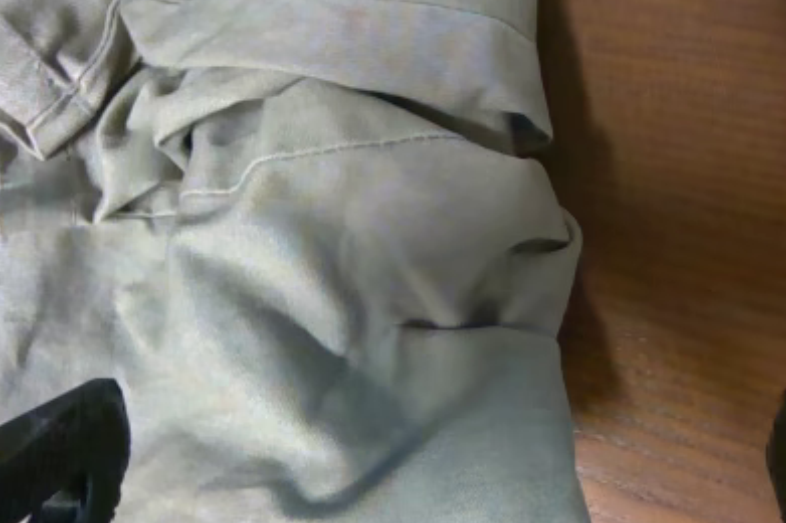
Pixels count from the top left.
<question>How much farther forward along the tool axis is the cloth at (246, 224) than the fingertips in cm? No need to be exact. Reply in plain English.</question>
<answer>Counting only the direction the gripper points, the cloth at (246, 224) is ahead of the jaw tips by 7 cm.</answer>
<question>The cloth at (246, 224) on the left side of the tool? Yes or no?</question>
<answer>Yes</answer>
